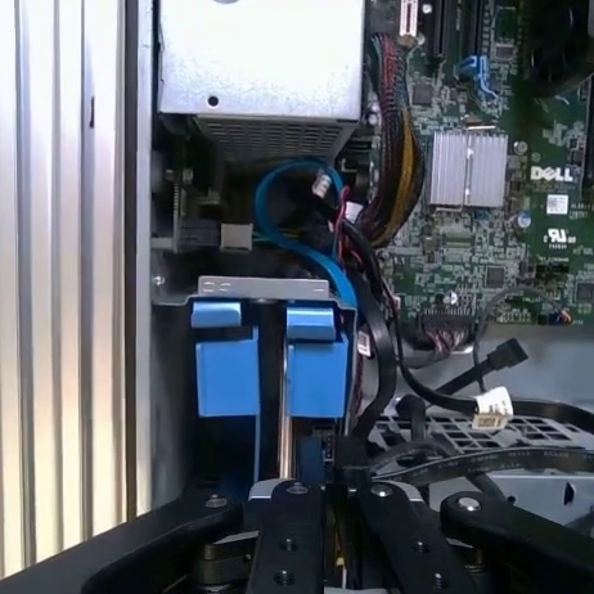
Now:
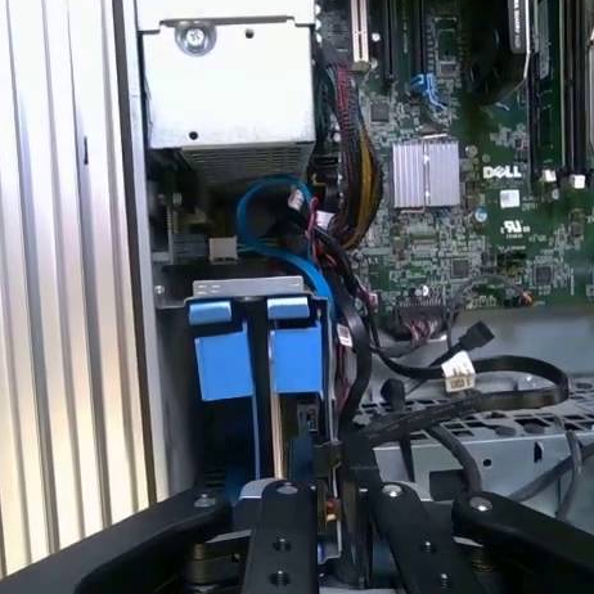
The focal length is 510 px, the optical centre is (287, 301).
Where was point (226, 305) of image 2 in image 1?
[236, 307]
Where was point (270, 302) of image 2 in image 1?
[290, 310]
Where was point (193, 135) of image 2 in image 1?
[212, 101]
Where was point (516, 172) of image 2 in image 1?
[567, 176]
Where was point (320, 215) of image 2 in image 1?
[349, 206]
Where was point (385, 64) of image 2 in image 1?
[433, 41]
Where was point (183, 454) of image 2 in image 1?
[172, 465]
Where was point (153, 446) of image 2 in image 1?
[137, 466]
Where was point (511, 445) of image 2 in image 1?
[539, 483]
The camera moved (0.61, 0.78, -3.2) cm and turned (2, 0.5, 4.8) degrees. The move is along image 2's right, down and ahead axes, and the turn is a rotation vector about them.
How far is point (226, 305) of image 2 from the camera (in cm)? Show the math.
Match in image 1: (236, 307)
Lens distortion: small
Without the rotation = (236, 307) rotated by (-2, -0.5, -4.8) degrees = (233, 329)
Shift in y = 329 - 305 = 24 px
Pixels from centre = 329 - 301 = 28 px
Depth = (focal length * move down - pixels from centre * move ahead) / shift = (510 * 0.78 - 28 * (-3.2)) / 24 = (397.8 - (-89.6)) / 24 = 487.4 / 24 = 20.3 cm
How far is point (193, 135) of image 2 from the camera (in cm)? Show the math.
Match in image 1: (212, 101)
Lens distortion: small
Without the rotation = (212, 101) rotated by (-2, -0.5, -4.8) degrees = (193, 128)
Shift in y = 128 - 135 = -7 px, too small to triangulate
Estimated depth: about 18.9 cm
